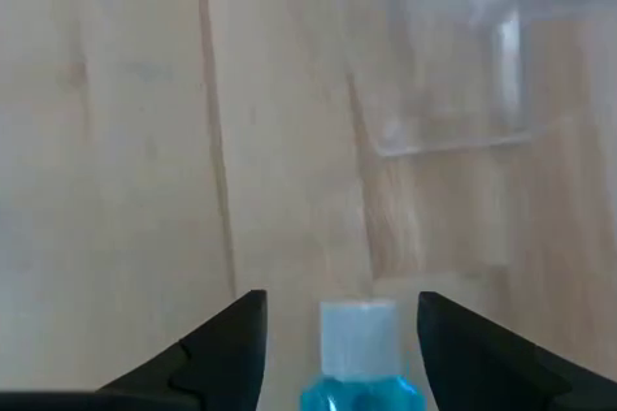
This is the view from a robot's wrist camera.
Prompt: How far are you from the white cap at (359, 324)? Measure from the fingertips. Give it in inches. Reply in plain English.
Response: The distance separating the white cap at (359, 324) from the fingertips is 0.3 inches.

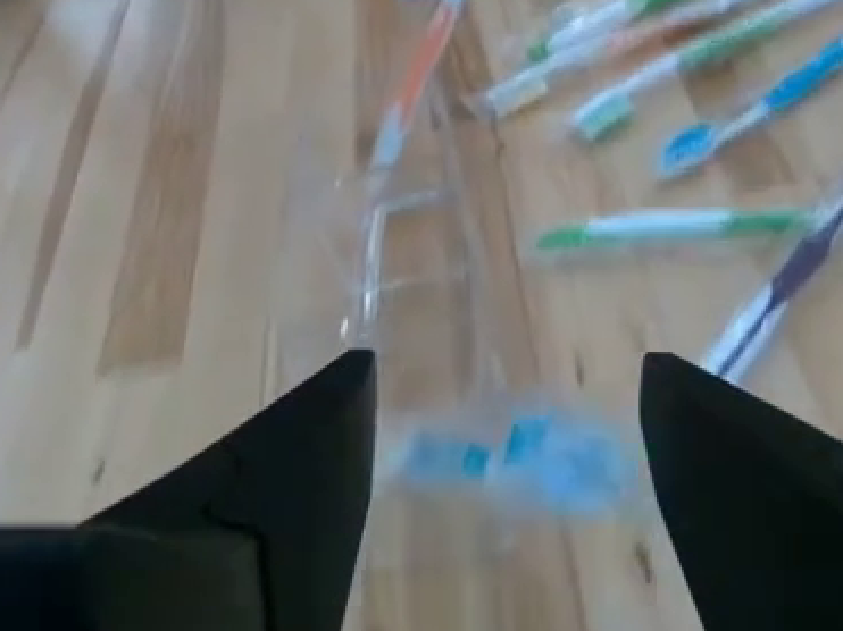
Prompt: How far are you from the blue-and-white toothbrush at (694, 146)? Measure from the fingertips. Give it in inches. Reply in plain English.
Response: The distance separating the blue-and-white toothbrush at (694, 146) from the fingertips is 10.2 inches.

